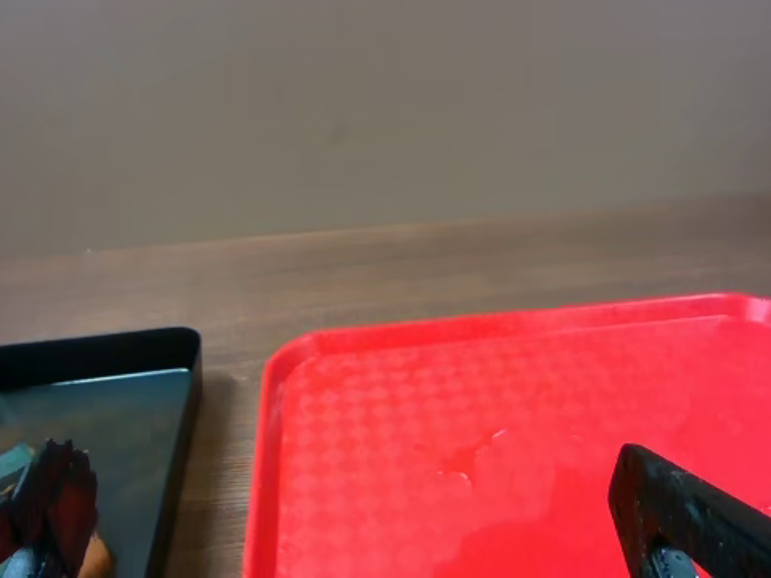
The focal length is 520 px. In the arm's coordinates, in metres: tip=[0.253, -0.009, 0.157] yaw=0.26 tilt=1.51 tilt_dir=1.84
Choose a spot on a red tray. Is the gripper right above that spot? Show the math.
Red tray: pixel (543, 434)
Spot straight below the gripper: below the picture
Offset right in the picture ≈ 0.109 m
Offset up in the picture ≈ 0.168 m
Picture right, in the arm's axes = (cos(yaw), sin(yaw)) = (cos(0.26), sin(0.26)) = (0.966, 0.257)
Picture up, in the arm's axes = (-sin(yaw), cos(yaw)) = (-0.257, 0.966)
Move = offset right × picture right + offset up × picture up = 0.109 × (0.966, 0.257) + 0.168 × (-0.257, 0.966) = (0.062, 0.190) m
Target = tip + move = (0.253, -0.009) + (0.062, 0.190) = (0.315, 0.181) m
Distance to move = √(0.062² + 0.190²) = 0.200 m
Lined up (within 0.02 m)? 0.200 ≥ 0.02, so no
